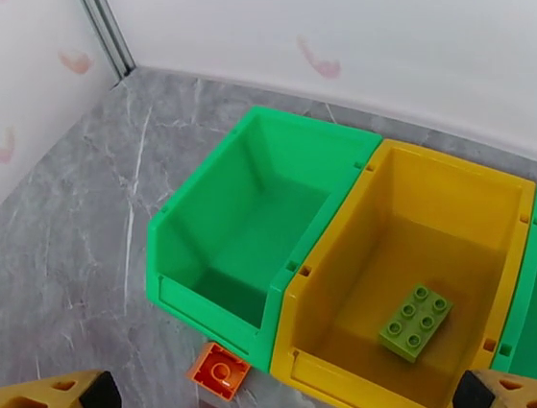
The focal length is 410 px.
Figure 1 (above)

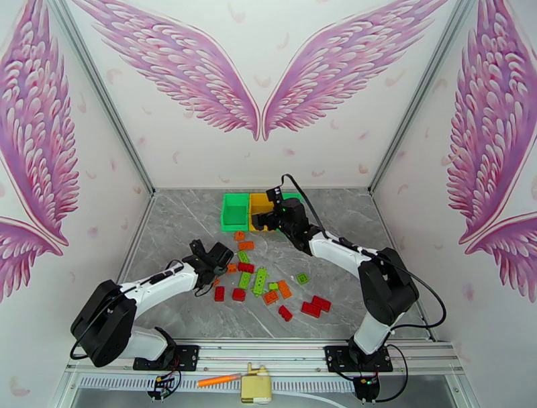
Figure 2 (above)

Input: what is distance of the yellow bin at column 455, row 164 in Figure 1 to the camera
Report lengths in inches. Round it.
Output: 10 in
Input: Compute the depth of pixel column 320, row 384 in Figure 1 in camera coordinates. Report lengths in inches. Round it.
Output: 9 in
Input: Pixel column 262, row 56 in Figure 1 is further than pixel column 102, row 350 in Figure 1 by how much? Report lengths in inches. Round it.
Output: 7 in
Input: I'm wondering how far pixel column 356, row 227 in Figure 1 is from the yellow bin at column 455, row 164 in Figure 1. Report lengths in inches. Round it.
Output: 3 in
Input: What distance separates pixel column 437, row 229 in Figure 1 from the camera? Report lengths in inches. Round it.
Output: 12 in
